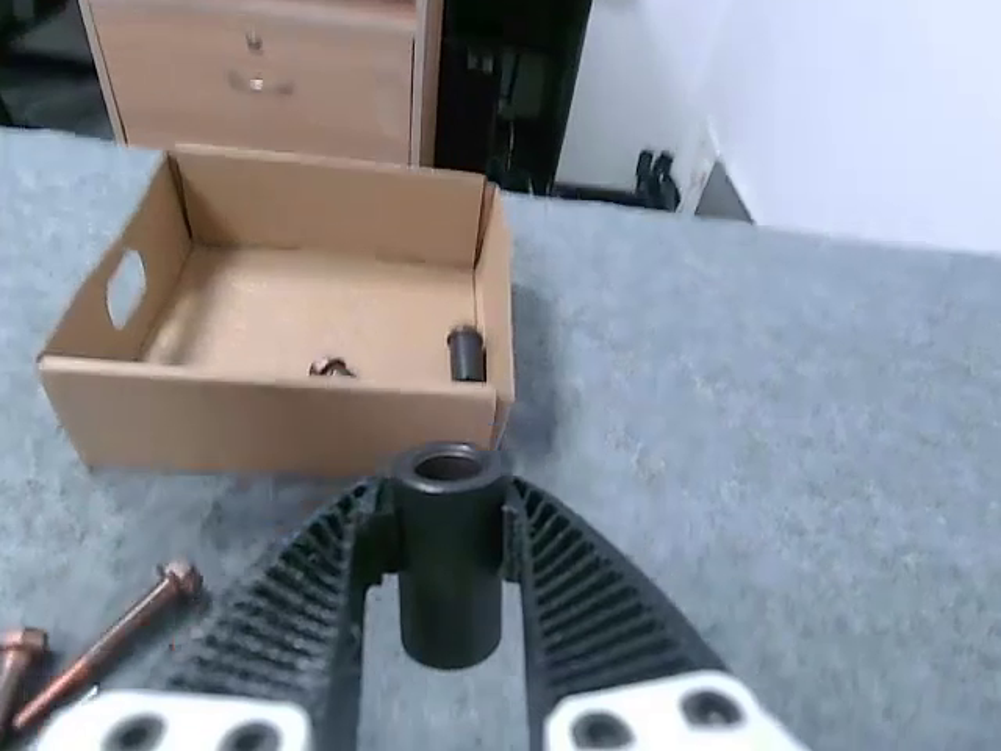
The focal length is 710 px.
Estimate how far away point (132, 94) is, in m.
1.117
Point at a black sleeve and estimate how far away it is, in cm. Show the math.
Pixel: (449, 551)
Edge pixels: (446, 669), (450, 446)
Size in the image = sqrt((450 - 446)^2 + (669 - 446)^2) = 223 px
True size: about 4.1 cm
Depth = focal length * true size / size in the image = 710 * 4.1 / 223 = 13.1 cm
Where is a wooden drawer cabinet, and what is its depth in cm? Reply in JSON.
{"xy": [252, 71], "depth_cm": 109.8}
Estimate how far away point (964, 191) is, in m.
0.588
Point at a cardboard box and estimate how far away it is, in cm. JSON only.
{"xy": [236, 420], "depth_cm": 30.0}
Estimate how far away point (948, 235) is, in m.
0.599
